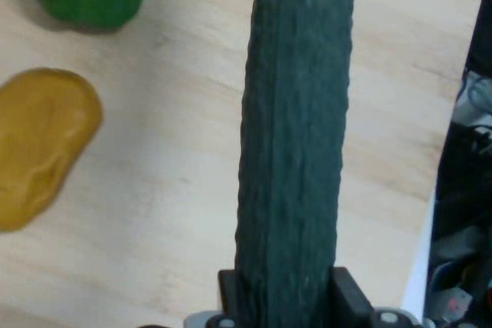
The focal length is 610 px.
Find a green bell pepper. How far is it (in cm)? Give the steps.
Position in the image: (91, 8)
Edges: (46, 11), (137, 11)
Apparent size = 137 − 46 = 91 px
Real size ≈ 5.1 cm
Depth = focal length × real size ÷ apparent size = 610 × 5.1 ÷ 91 = 34.2 cm
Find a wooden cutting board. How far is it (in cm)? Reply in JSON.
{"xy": [148, 224], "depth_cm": 34.3}
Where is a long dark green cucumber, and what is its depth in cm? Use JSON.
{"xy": [296, 164], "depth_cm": 17.6}
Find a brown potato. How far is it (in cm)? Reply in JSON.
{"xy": [21, 145], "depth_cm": 29.7}
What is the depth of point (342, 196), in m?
0.369
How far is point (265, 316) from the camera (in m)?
0.175
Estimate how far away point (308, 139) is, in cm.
17.7
